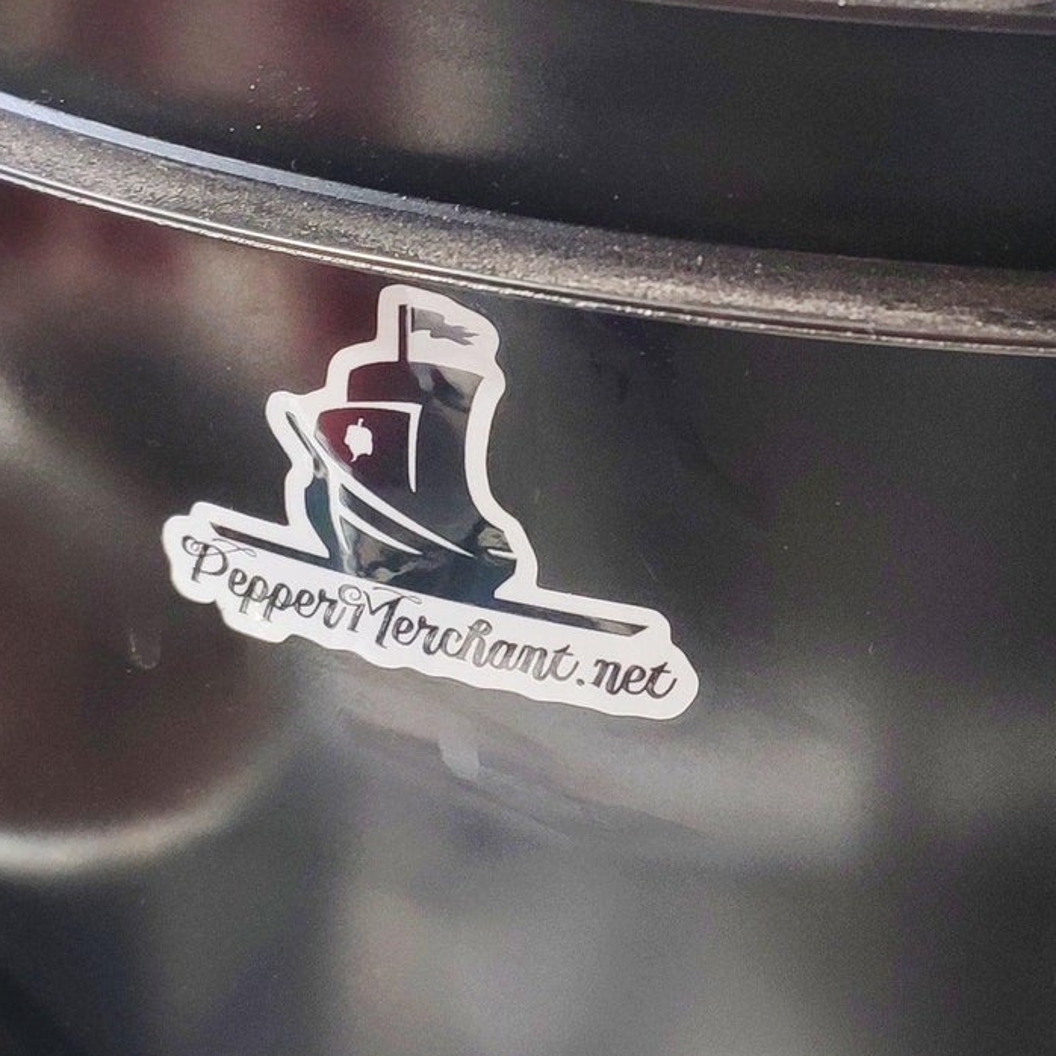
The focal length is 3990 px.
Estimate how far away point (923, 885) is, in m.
0.355
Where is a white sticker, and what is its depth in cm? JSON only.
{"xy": [416, 536], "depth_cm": 35.5}
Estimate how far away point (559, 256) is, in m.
0.339
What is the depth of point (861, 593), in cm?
34.4
